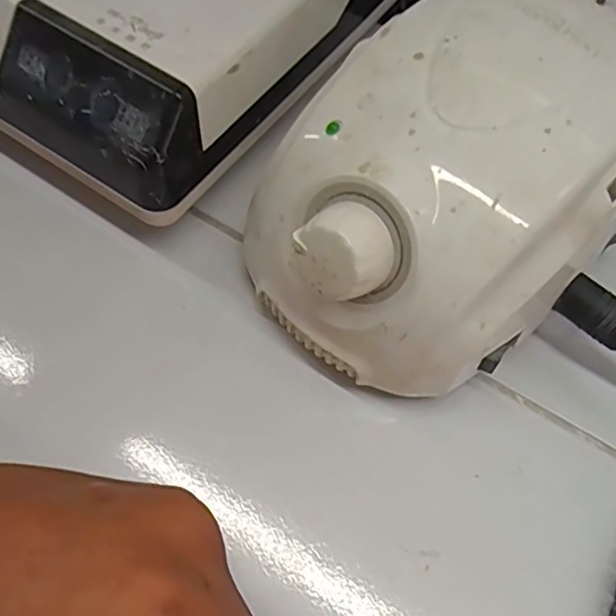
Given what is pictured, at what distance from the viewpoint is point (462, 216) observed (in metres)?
0.176

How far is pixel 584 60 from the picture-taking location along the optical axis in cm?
19.2

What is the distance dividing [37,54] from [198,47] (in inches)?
2.19

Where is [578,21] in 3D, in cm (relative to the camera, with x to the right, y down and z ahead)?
(8.7, -9.3, 19.9)

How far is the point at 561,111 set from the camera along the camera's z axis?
18.2cm

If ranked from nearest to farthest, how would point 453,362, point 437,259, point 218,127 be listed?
point 437,259
point 453,362
point 218,127

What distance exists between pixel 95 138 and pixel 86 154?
0.037 ft

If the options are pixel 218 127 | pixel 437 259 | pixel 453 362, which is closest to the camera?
pixel 437 259

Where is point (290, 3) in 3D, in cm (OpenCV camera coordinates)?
(-0.7, -11.1, 22.1)

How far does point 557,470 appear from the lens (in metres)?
0.214

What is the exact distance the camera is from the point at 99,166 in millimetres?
214

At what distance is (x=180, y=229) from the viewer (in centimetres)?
24.5

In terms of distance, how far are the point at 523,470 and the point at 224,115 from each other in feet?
0.543

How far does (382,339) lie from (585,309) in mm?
75

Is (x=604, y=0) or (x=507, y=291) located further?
(x=604, y=0)

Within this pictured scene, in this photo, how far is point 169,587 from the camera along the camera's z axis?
0.117m

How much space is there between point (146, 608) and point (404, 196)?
124mm

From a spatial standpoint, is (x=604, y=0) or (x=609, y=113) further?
(x=604, y=0)

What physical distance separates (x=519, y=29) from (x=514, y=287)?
3.24 inches

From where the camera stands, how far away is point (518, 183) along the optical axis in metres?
0.177

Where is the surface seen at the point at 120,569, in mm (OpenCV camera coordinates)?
(-37, 52, 118)

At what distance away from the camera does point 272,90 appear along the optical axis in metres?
0.240

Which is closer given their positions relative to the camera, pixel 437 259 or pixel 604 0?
pixel 437 259
